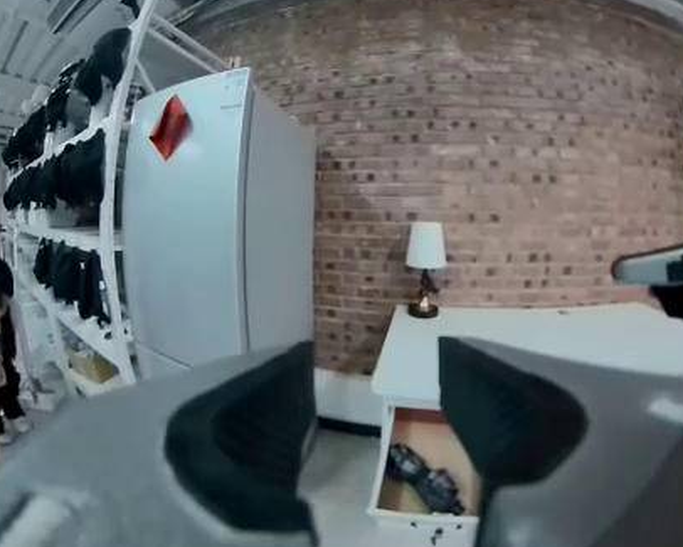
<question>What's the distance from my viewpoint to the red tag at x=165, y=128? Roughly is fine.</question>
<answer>approximately 0.57m</answer>
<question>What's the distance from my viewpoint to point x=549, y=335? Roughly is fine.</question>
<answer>approximately 0.73m</answer>
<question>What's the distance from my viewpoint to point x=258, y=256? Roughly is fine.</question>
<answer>approximately 0.71m</answer>
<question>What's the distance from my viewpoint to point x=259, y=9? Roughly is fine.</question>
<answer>approximately 0.99m</answer>
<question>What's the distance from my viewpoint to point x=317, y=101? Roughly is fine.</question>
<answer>approximately 1.03m</answer>
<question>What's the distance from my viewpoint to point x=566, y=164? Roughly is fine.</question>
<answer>approximately 0.78m</answer>
